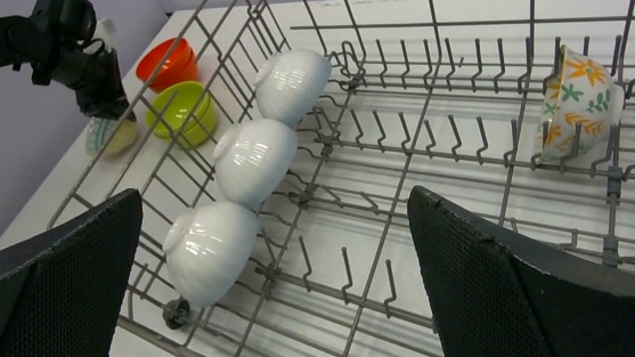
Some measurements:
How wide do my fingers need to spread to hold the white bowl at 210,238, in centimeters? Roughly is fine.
9
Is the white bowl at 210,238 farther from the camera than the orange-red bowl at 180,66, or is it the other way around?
orange-red bowl
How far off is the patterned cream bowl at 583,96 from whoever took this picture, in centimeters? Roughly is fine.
40
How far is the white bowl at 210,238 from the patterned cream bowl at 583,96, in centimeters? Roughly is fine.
37
